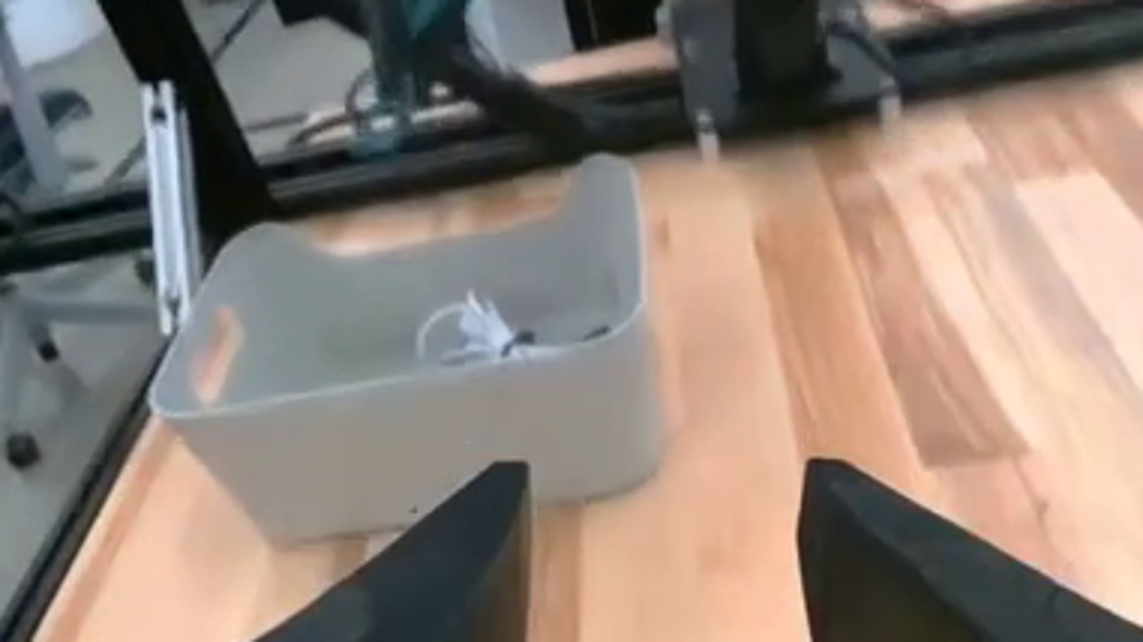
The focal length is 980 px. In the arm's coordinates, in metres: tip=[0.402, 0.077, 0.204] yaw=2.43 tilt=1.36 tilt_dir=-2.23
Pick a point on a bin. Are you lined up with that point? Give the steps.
Bin: at (412, 379)
Spot straight below the gripper: below the image
Error right in the image ~ -0.101 m
Error up in the image ~ 0.212 m
Image right, in the arm's axes = (cos(yaw), sin(yaw)) = (cos(2.43), sin(2.43)) = (-0.757, 0.653)
Image up, in the arm's axes = (-sin(yaw), cos(yaw)) = (-0.653, -0.757)
Move = error right * image right + error up * image up = -0.101 * (-0.757, 0.653) + 0.212 * (-0.653, -0.757) = (-0.062, -0.226) m
Goal = tip + move = (0.402, 0.077) + (-0.062, -0.226) = (0.340, -0.149) m
Length of the move = sqrt((-0.062)**2 + (-0.226)**2) = 0.234 m
Lined up (within 0.02 m)? 0.234 >= 0.02, so no
